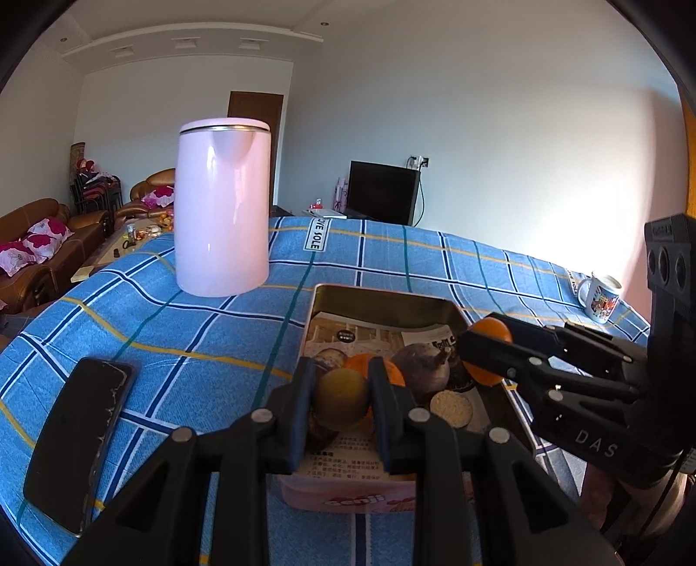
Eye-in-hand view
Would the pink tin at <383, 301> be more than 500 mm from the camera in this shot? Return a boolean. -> false
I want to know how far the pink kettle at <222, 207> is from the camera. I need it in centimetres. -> 26.8 cm
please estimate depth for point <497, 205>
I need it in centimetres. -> 124.4 cm
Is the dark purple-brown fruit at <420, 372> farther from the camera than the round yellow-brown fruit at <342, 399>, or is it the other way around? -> the dark purple-brown fruit
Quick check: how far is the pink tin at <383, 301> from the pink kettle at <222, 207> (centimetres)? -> 20.7 cm
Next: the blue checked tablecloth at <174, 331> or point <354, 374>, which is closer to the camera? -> point <354, 374>
